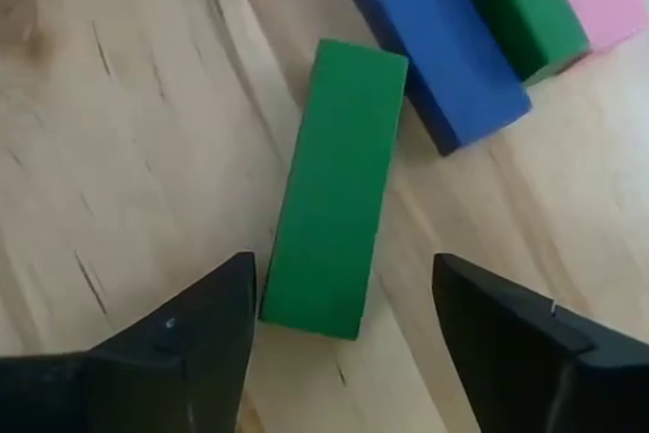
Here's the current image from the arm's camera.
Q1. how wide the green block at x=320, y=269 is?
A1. About 2.4 centimetres across.

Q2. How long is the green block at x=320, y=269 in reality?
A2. That's around 7.3 centimetres.

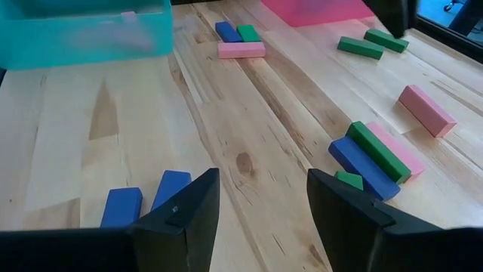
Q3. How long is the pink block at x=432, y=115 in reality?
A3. That's around 7.6 centimetres.

